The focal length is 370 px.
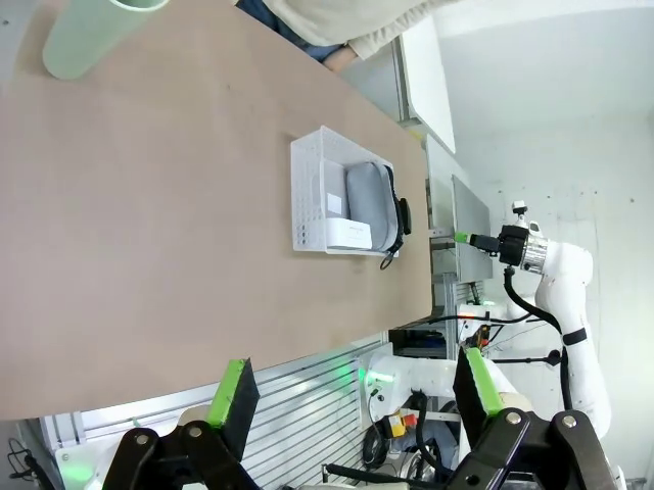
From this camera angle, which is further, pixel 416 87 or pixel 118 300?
pixel 416 87

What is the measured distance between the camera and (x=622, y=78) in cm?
211.0

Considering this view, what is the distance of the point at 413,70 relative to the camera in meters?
1.317

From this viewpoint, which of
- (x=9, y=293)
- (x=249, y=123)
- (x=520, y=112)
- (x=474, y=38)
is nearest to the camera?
(x=9, y=293)

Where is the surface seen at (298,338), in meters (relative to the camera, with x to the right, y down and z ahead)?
(-0.049, 0.150, 0.622)

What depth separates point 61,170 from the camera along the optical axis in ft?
1.027

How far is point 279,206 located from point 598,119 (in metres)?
3.604

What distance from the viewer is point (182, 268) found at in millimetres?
443

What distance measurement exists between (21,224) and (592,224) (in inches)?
146.06

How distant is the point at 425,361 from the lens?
102.3 cm

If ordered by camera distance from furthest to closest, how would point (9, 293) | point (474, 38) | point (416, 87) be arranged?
1. point (474, 38)
2. point (416, 87)
3. point (9, 293)

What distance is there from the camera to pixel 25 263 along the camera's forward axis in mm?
276

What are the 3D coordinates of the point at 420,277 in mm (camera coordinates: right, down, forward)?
(287, 82, 1119)

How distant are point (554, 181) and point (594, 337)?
1511 millimetres

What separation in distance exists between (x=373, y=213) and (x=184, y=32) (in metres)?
0.495

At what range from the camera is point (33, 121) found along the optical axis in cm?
28.0

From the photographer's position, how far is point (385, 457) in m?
1.099

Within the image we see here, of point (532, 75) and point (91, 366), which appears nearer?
point (91, 366)

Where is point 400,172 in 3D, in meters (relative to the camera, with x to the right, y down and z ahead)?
(0.210, -0.228, 1.047)

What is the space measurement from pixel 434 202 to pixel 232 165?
1902mm

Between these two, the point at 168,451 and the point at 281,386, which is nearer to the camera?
the point at 168,451

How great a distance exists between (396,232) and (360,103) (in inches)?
14.07

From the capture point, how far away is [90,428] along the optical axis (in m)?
0.419
